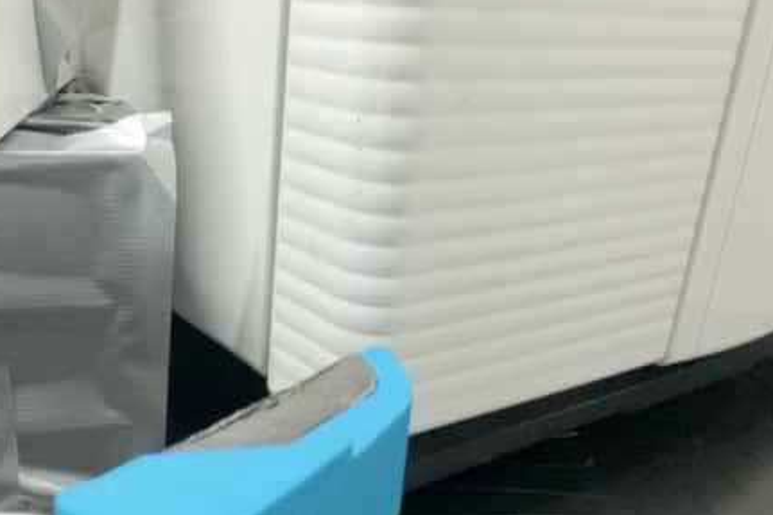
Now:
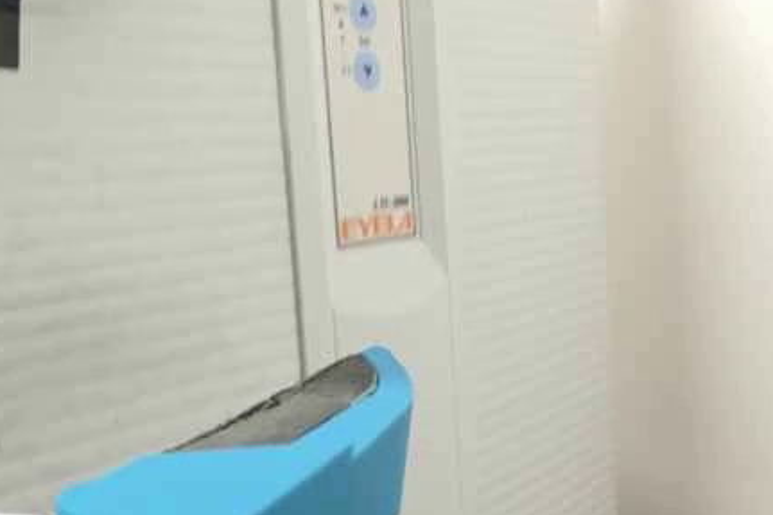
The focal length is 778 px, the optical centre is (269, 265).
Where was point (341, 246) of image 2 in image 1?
out of view
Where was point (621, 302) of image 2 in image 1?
out of view
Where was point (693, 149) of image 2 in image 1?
out of view
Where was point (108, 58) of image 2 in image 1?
out of view
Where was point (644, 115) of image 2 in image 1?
out of view
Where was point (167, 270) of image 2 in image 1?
out of view
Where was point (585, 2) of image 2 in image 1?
out of view
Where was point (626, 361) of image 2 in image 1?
out of view
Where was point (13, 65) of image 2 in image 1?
out of view
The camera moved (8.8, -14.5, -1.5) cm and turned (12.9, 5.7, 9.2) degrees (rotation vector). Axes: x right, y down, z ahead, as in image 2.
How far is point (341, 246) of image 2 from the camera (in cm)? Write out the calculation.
In image 1: out of view, so can't triangulate
Depth by eye ≈ 20.9 cm
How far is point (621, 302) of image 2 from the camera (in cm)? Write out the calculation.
In image 1: out of view, so can't triangulate
Depth by eye ≈ 33.1 cm
